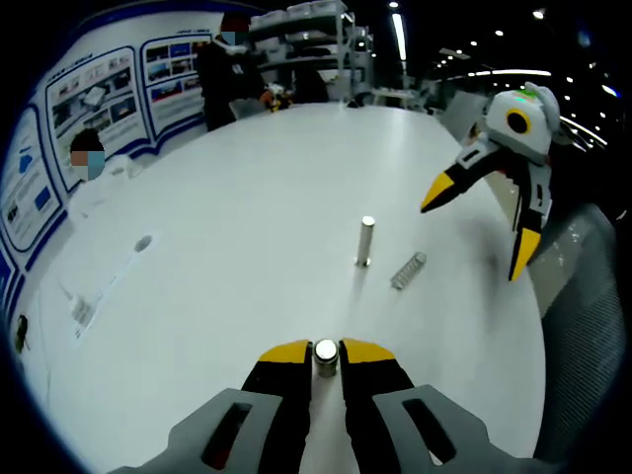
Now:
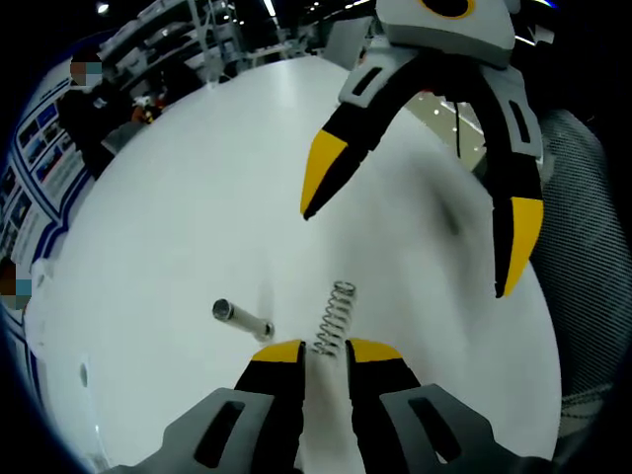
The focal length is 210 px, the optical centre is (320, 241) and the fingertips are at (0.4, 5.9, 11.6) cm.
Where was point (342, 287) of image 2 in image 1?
[418, 258]
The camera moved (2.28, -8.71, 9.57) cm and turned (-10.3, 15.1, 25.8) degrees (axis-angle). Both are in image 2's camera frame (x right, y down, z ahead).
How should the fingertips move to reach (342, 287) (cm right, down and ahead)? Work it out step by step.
Same point in image 1: (418, 258)
Lens distortion: small
Without the rotation = (418, 258) rotated by (10.3, -15.1, -25.8) degrees = (349, 191)
Disparity in y = 191 - 287 = -96 px
Pixels from centre = 191 - 241 = -50 px
Depth = (focal length * move down - pixels from centre * move ahead) / disparity = (210 * (-8.71) - (-50) * 9.57) / (-96) = (-1829.1 - (-478.5)) / (-96) = -1350.6 / (-96) = 14.1 cm
Right of the camera = (x - centre x) * depth / focal length = (342 - 320) * 14.1 / 210 = 1.5 cm
Down from the camera = (y - centre y) * depth / focal length = (287 - 241) * 14.1 / 210 = 3.1 cm
From the fingertips = (right, down, depth) - fingertips = (1.5, 3.1, 14.1) - (0.4, 5.9, 11.6) = (1.1, -2.8, 2.5) cm
Would closing now pinch that exact spot? no
